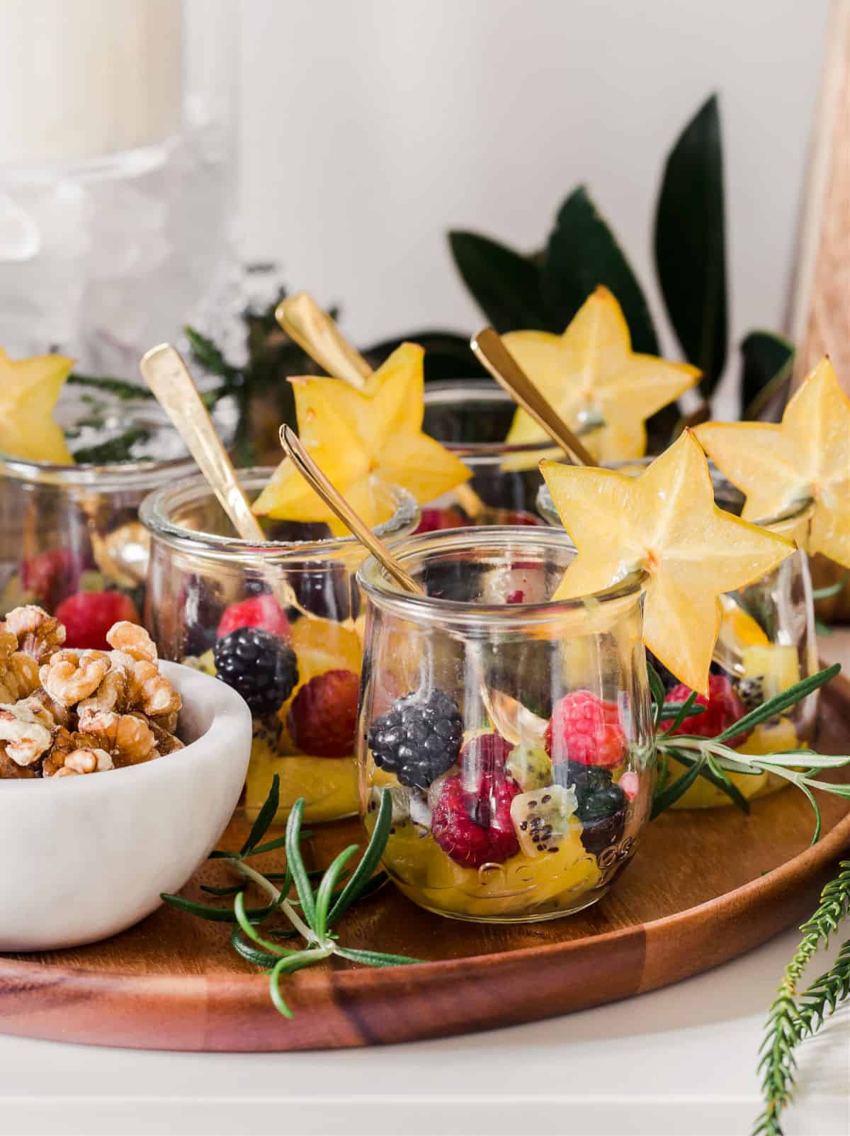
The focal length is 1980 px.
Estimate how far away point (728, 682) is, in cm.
60.0
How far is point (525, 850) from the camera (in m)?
0.51
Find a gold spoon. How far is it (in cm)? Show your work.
Pixel: (559, 436)
Endpoints: (480, 334), (742, 672)
Apparent size = √((742 − 480)² + (672 − 334)²) = 428 px
Real size ≈ 13.2 cm
Distance = focal length × real size ÷ apparent size = 1980 × 13.2 ÷ 428 = 61.1 cm
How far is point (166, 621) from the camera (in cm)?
59.9
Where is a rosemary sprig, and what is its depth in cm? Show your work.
Pixel: (299, 906)
Endpoints: (231, 938), (392, 820)
Apparent size = √((392 − 231)² + (938 − 820)²) = 200 px
Real size ≈ 5.1 cm
Distance = focal length × real size ÷ apparent size = 1980 × 5.1 ÷ 200 = 50.5 cm
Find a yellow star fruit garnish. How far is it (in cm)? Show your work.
Pixel: (663, 549)
Endpoints: (556, 463), (720, 623)
Apparent size = √((720 − 556)² + (623 − 463)²) = 229 px
Real size ≈ 6.2 cm
Distance = focal length × real size ÷ apparent size = 1980 × 6.2 ÷ 229 = 53.6 cm
